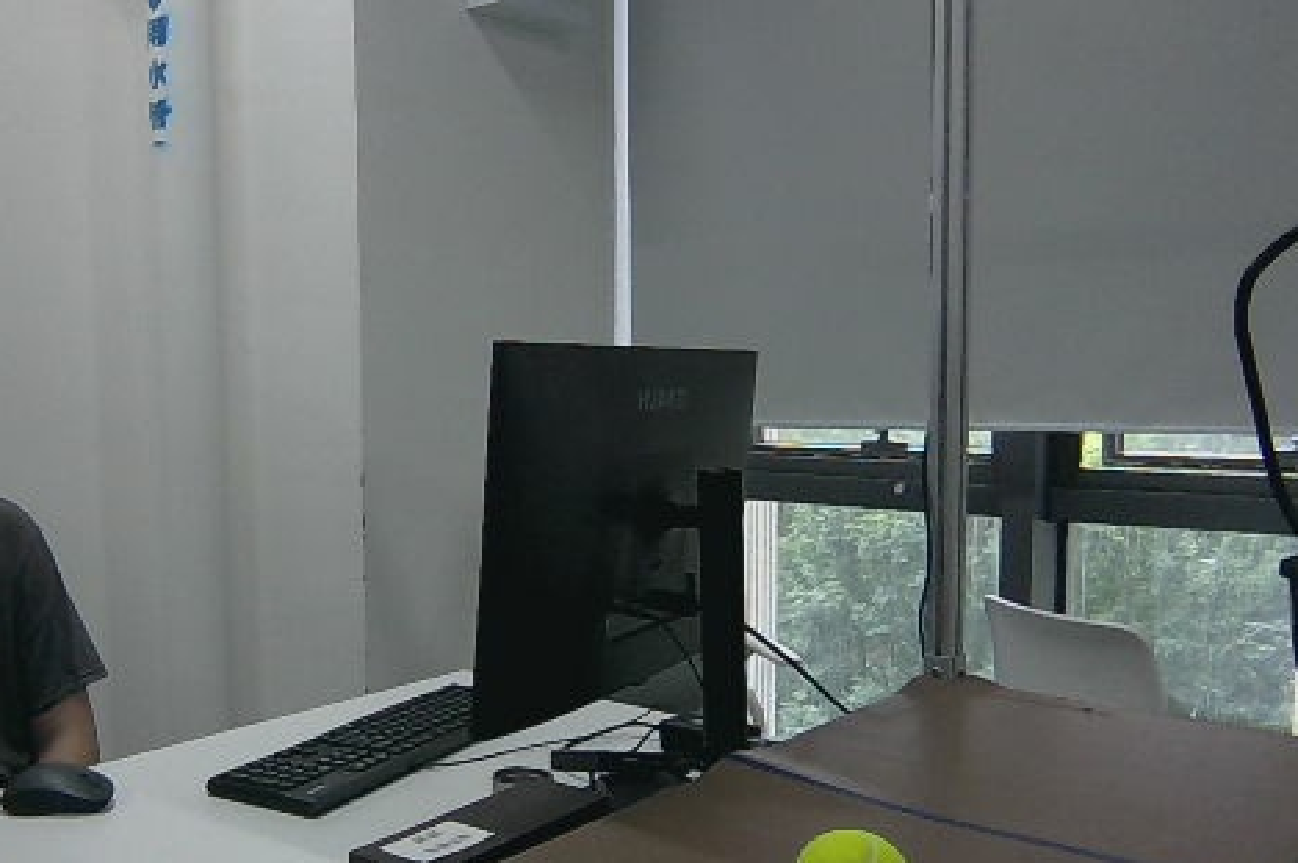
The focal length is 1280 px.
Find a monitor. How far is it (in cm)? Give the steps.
Pixel: (618, 443)
Opposite edges: (610, 694), (623, 346)
Span in the image = sqrt((623 - 610)^2 + (694 - 346)^2) = 348 px
Actual span ≈ 31.4 cm
Distance = focal length * actual span / span in the image = 1280 * 31.4 / 348 = 115.5 cm
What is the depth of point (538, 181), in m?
2.687
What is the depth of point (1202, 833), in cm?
88.5
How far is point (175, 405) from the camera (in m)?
2.525
